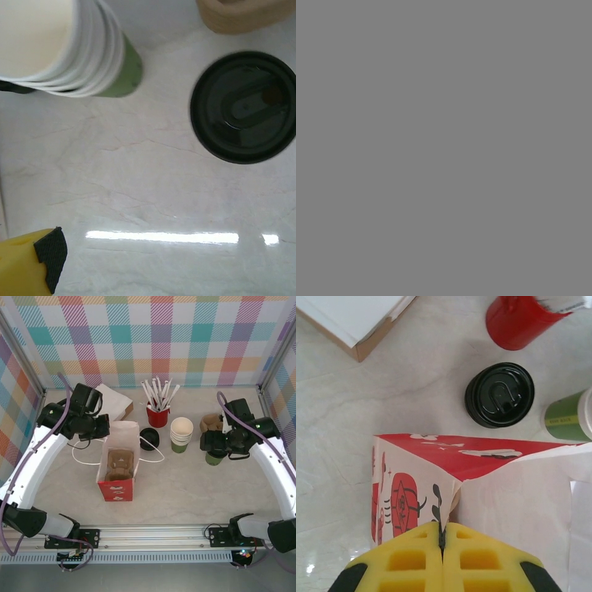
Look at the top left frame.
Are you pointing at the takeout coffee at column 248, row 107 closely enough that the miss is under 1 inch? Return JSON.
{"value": false}
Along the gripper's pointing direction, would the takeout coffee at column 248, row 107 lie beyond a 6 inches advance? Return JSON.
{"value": false}
